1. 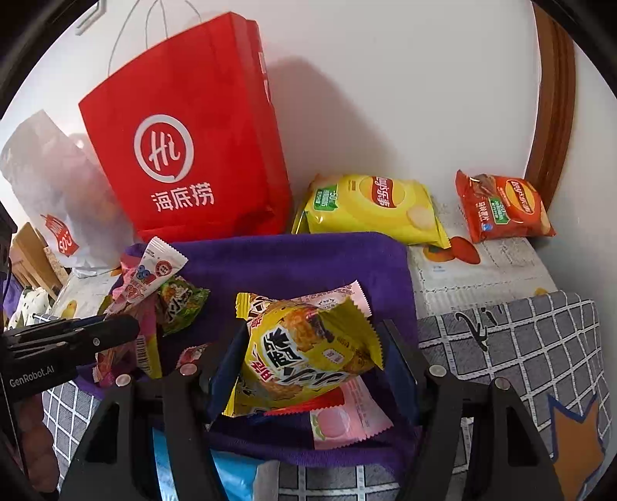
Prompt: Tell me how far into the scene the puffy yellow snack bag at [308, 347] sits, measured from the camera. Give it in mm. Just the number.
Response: 89

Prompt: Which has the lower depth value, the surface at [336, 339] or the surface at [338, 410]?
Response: surface at [336, 339]

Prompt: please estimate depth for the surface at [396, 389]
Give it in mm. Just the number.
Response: 78

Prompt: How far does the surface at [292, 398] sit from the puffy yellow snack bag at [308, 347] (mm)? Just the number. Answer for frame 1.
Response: 34

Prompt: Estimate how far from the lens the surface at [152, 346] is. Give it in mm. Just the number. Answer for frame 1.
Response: 174

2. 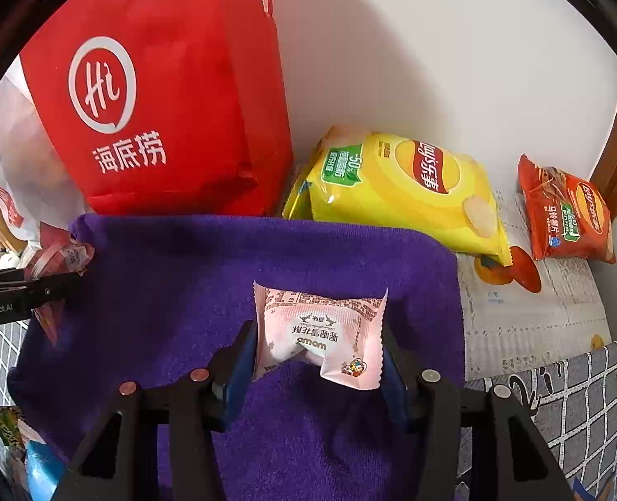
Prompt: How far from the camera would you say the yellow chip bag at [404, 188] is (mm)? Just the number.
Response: 174

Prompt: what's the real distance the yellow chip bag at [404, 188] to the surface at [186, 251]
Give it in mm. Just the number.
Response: 172

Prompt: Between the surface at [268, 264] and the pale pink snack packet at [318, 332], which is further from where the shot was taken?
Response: surface at [268, 264]

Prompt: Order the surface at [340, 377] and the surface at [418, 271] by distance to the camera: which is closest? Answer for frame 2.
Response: surface at [340, 377]

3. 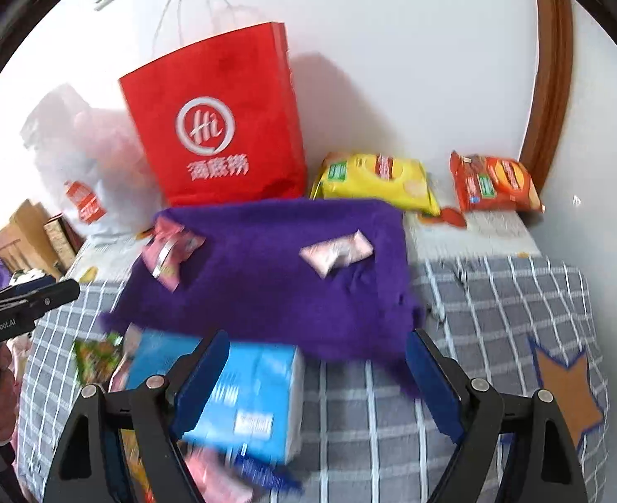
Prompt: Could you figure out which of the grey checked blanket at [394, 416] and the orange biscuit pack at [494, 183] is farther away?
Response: orange biscuit pack

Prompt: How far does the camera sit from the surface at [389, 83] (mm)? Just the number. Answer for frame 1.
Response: 245

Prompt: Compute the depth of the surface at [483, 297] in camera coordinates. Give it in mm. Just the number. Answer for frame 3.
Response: 243

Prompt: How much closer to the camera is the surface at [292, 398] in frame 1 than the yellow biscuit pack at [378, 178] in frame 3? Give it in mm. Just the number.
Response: 260

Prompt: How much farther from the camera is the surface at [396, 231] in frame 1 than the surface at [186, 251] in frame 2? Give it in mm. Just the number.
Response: 77

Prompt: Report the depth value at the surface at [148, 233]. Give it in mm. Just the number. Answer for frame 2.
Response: 180

